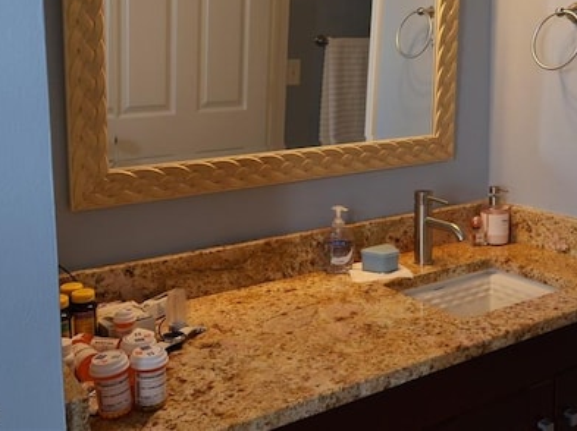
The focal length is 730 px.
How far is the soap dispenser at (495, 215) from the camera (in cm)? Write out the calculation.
Edge pixels: (495, 185), (495, 246)
Physical size ≈ 16.5 cm
Size in the image = 246 − 185 = 61 px
Distance = focal length × physical size / size in the image = 730 × 16.5 / 61 = 197.5 cm
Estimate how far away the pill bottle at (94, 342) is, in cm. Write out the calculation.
Edge pixels: (70, 342), (119, 342)
Physical size ≈ 8.0 cm
Size in the image = 119 − 70 = 49 px
Distance = focal length × physical size / size in the image = 730 × 8.0 / 49 = 119.2 cm
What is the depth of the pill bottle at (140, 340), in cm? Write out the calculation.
Edge pixels: (120, 349), (154, 331)
Physical size ≈ 6.2 cm
Size in the image = √((154 − 120)² + (349 − 331)²) = 38 px
Distance = focal length × physical size / size in the image = 730 × 6.2 / 38 = 119.1 cm
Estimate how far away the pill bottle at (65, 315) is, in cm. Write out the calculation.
Edge pixels: (64, 293), (65, 337)
Physical size ≈ 7.5 cm
Size in the image = √((65 − 64)² + (337 − 293)²) = 44 px
Distance = focal length × physical size / size in the image = 730 × 7.5 / 44 = 124.4 cm
